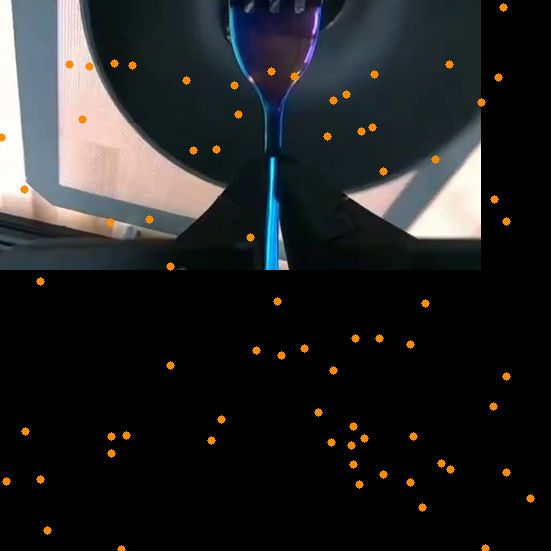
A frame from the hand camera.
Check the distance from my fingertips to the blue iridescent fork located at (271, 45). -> about 1.6 inches
